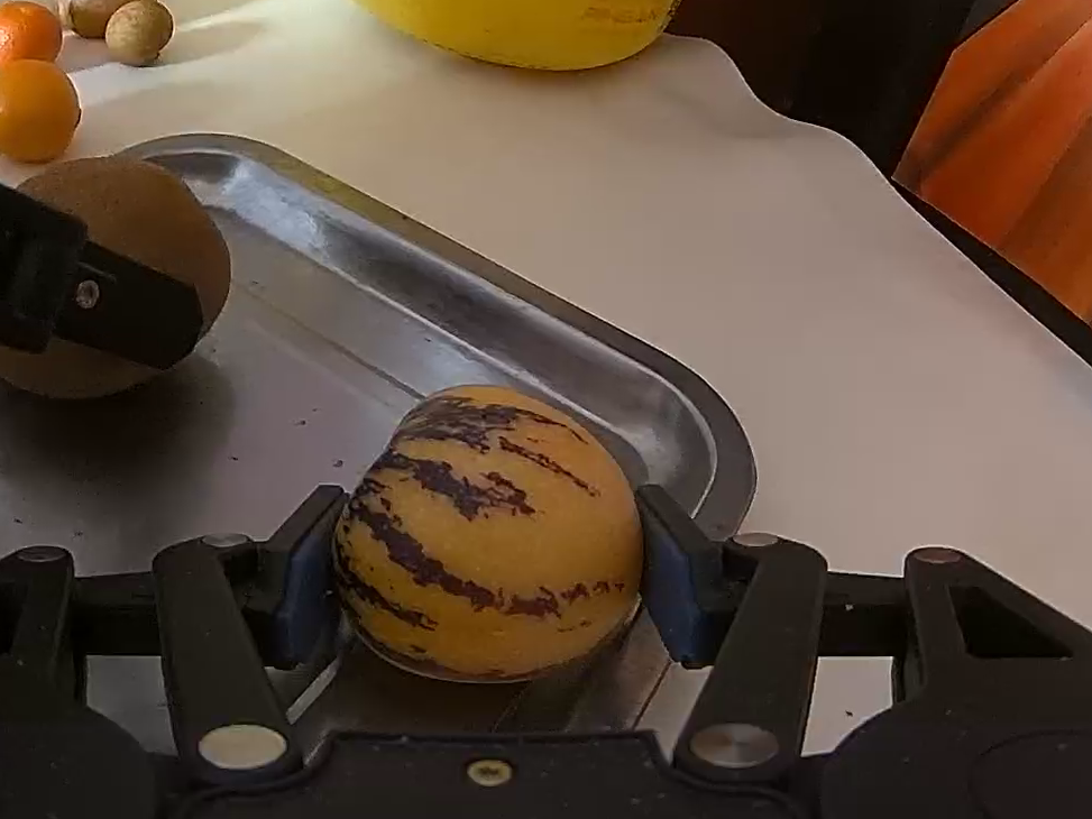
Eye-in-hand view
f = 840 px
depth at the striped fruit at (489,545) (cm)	11
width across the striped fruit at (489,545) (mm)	43
